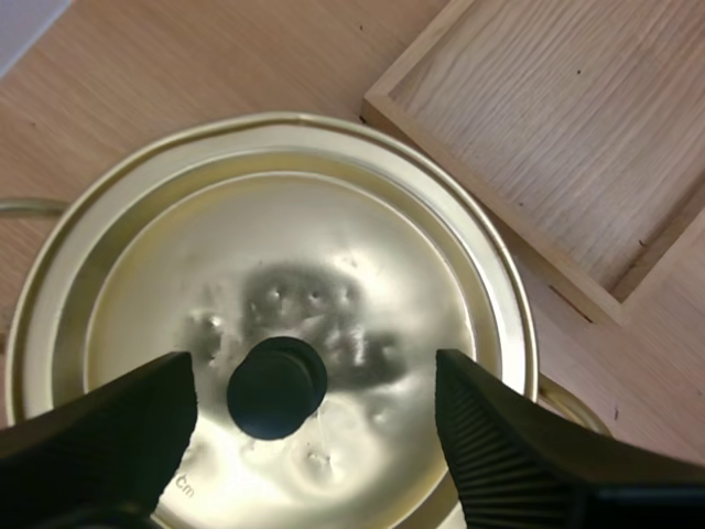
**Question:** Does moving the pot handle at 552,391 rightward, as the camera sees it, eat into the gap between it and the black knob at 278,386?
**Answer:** No.

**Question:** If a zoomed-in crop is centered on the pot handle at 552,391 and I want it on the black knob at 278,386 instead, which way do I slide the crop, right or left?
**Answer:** Left.

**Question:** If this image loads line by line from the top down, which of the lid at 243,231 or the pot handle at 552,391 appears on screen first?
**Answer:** The lid.

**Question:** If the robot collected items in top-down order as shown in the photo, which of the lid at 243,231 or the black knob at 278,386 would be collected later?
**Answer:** The black knob.

